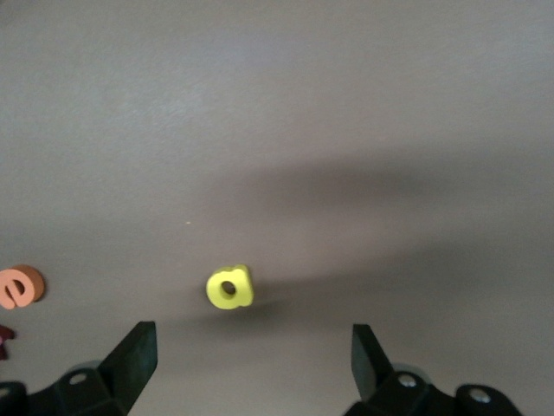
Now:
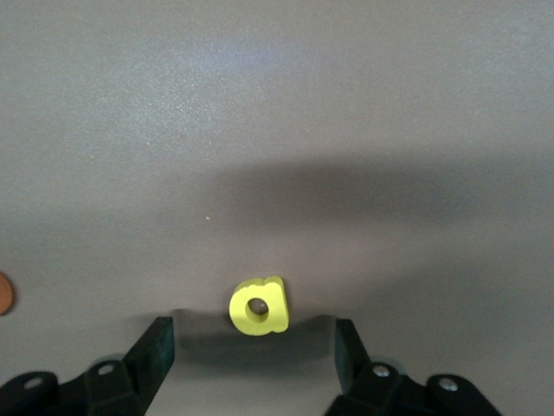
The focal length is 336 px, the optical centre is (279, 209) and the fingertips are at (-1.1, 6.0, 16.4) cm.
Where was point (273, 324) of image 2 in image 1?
[240, 300]
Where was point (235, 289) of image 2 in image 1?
[211, 275]
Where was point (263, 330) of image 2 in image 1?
[233, 305]
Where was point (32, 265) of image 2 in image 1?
[57, 262]
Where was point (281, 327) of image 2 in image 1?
[247, 302]
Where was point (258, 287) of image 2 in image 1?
[227, 272]
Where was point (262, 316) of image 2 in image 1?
[232, 295]
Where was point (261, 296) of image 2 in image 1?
[230, 280]
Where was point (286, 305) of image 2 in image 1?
[250, 286]
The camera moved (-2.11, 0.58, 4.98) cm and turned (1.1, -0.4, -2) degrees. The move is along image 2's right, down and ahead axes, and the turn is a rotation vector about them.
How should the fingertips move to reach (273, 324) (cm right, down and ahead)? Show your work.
In image 1: (240, 300)
Lens distortion: small
With the camera's turn undone = (240, 300) rotated by (-1.1, 0.4, 2) degrees = (239, 305)
Disparity in x = 239 - 273 = -34 px
Pixels from centre = 239 - 279 = -40 px
Depth = (focal length · move right - pixels from centre · move ahead) / disparity = (336 · (-2.11) - (-40) · 4.98) / (-34) = (-708.96 - (-199.2)) / (-34) = -509.76 / (-34) = 15.0 cm
Right of the camera = (x - centre x) · depth / focal length = (273 - 279) · 15.0 / 336 = -0.3 cm
Down from the camera = (y - centre y) · depth / focal length = (324 - 209) · 15.0 / 336 = 5.1 cm
Offset = (right, down, depth) - fingertips = (-0.3, 5.1, 15.0) - (-1.1, 6.0, 16.4) = (0.8, -0.9, -1.4) cm
Between the fingers? yes
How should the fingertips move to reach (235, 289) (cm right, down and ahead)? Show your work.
In image 1: (211, 275)
Lens distortion: small
With the camera's turn undone = (211, 275) rotated by (-1.1, 0.4, 2) degrees = (211, 279)
Disparity in x = 211 - 235 = -24 px
Pixels from centre = 211 - 279 = -68 px
Depth = (focal length · move right - pixels from centre · move ahead) / disparity = (336 · (-2.11) - (-68) · 4.98) / (-24) = (-708.96 - (-338.64)) / (-24) = -370.32 / (-24) = 15.4 cm
Right of the camera = (x - centre x) · depth / focal length = (235 - 279) · 15.4 / 336 = -2.0 cm
Down from the camera = (y - centre y) · depth / focal length = (289 - 209) · 15.4 / 336 = 3.7 cm
Offset = (right, down, depth) - fingertips = (-2.0, 3.7, 15.4) - (-1.1, 6.0, 16.4) = (-0.9, -2.3, -1.0) cm
Between the fingers? no
